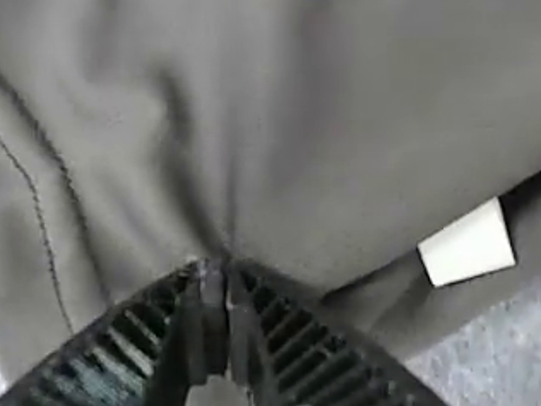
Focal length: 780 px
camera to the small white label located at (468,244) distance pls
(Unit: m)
~0.135 m
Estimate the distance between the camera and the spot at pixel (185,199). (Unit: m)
~0.139 m
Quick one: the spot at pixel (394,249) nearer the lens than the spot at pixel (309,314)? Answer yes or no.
no
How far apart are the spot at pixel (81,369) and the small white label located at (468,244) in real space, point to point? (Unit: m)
~0.069 m
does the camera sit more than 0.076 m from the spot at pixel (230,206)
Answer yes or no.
yes
